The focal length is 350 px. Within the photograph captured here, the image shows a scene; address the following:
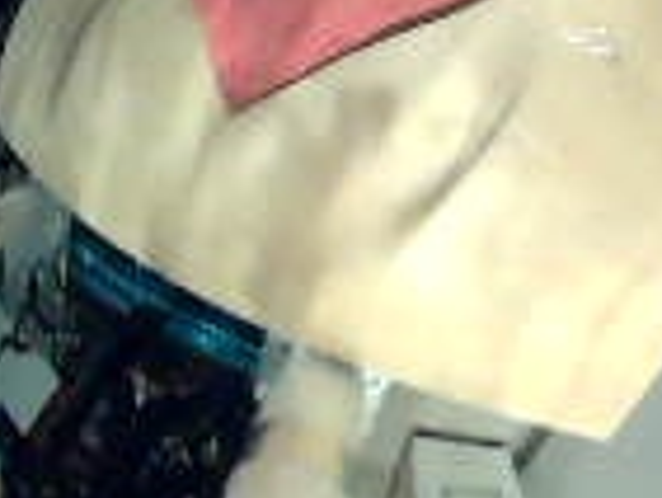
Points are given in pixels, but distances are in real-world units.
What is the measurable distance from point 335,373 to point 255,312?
3.57 inches

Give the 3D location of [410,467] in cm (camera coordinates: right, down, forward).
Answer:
(19.1, 71.8, 107.8)

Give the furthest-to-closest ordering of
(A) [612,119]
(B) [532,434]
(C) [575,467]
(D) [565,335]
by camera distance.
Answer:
(B) [532,434]
(C) [575,467]
(D) [565,335]
(A) [612,119]

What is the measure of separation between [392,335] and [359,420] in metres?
0.082

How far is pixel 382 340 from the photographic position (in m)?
0.328

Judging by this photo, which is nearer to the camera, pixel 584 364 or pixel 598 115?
pixel 598 115

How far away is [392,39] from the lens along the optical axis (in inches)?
10.25

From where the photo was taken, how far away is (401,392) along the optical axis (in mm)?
1162

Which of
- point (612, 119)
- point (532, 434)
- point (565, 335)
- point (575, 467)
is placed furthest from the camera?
point (532, 434)

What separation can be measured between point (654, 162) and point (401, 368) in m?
0.310

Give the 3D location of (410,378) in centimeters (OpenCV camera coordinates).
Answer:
(6.8, 12.3, 33.4)

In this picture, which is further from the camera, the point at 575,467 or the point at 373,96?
the point at 575,467

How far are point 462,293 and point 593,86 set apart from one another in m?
0.211

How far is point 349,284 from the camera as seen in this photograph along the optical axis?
320 millimetres

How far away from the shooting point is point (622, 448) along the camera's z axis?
2.002ft

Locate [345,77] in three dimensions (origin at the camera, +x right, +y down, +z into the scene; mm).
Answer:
(0, -127, 278)

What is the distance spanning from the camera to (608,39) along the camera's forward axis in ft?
0.675

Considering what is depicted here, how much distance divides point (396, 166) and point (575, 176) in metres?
0.147

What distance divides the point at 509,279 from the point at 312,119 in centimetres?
20.8

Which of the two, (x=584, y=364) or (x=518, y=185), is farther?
(x=584, y=364)

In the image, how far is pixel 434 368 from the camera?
0.325 meters

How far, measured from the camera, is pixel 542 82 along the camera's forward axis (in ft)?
0.764

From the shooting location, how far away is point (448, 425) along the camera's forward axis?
1.155m
